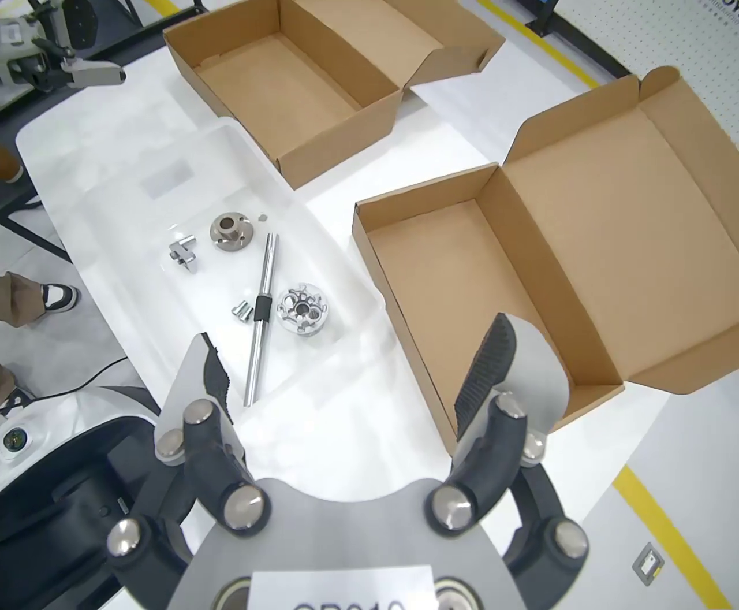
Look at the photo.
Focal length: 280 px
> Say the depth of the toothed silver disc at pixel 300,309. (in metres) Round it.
0.34m.
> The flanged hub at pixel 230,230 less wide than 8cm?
Yes
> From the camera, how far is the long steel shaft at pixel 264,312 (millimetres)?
Depth: 340mm.
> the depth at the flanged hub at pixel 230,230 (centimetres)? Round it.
About 36cm.
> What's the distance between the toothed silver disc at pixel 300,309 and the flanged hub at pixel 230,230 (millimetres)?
I'd say 140mm.
